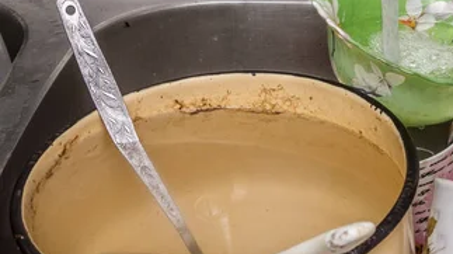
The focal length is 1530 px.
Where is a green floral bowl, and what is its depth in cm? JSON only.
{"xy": [428, 44], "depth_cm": 97.9}
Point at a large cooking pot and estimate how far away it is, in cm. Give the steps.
Position in the image: (232, 206)
Opposite edges: (13, 212), (411, 201)
Apparent span = √((411 - 13)² + (212 - 201)²) = 398 px
Real span ≈ 22.7 cm
Depth = focal length × real span / apparent span = 1530 × 22.7 / 398 = 87.3 cm
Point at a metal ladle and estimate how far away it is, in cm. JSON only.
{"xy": [118, 111], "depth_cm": 85.1}
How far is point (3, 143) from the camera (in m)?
0.900
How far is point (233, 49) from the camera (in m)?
1.073
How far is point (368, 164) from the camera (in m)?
0.865
